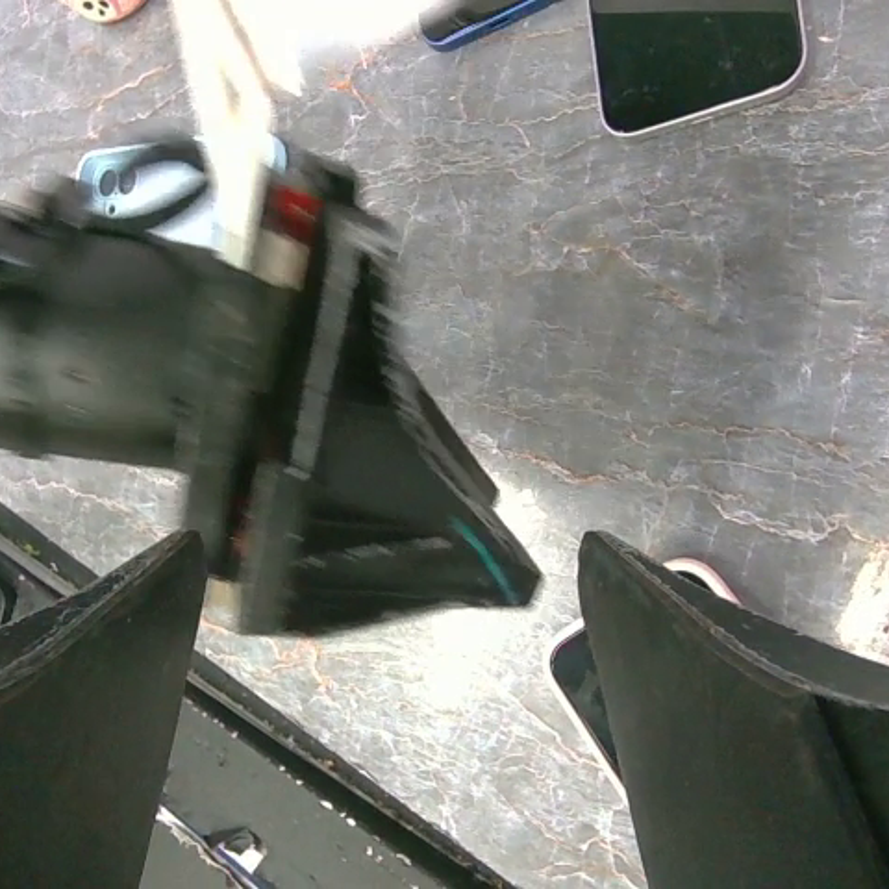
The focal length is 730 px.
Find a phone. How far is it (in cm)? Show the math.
Location: (676, 63)
Edge pixels: (595, 68), (804, 68)
Size in the image = 804 - 595 = 209 px
Actual size ≈ 7.4 cm
Depth = focal length × actual size / size in the image = 730 × 7.4 / 209 = 25.8 cm
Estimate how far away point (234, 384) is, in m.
0.15
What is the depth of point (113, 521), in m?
0.42
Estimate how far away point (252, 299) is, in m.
0.14
